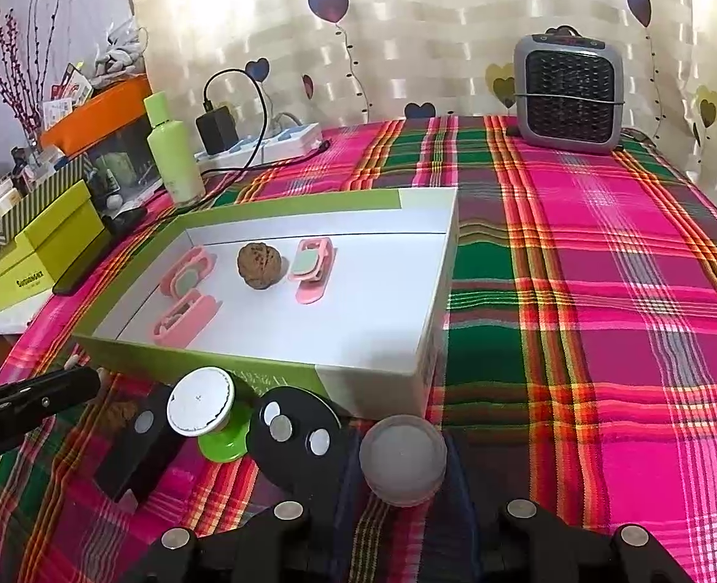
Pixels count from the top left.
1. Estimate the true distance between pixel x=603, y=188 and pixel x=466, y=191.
12.6 centimeters.
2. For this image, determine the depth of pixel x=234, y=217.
29.4 centimeters.
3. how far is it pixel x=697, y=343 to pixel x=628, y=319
4.4 centimeters.
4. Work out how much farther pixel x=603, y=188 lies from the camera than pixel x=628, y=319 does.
11.4 centimeters.
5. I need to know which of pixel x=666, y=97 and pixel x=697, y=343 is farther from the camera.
Pixel x=666, y=97.
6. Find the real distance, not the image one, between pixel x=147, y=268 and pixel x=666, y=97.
70.0 centimeters.
